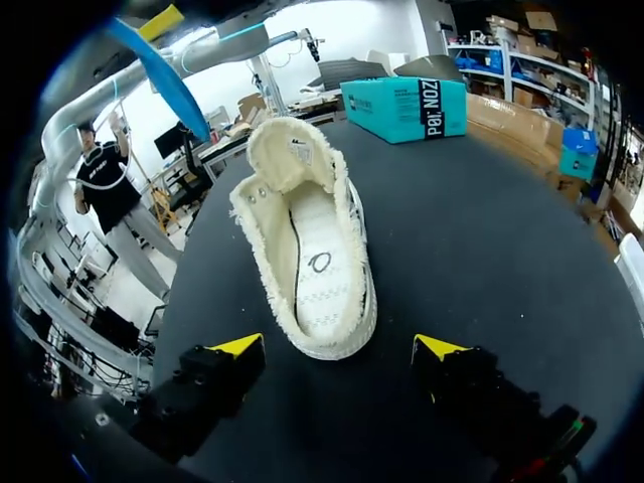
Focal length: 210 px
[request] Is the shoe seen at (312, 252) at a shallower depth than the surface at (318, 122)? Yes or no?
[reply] Yes.
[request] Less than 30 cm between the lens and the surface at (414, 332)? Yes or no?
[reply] Yes.
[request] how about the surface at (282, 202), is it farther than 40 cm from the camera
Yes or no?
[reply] No.
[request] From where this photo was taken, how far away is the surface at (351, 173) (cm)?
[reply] Roughly 34.0 cm.
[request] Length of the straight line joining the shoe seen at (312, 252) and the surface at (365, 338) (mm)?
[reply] Roughly 90 mm.
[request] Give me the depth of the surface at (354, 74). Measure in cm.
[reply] Roughly 206.0 cm.
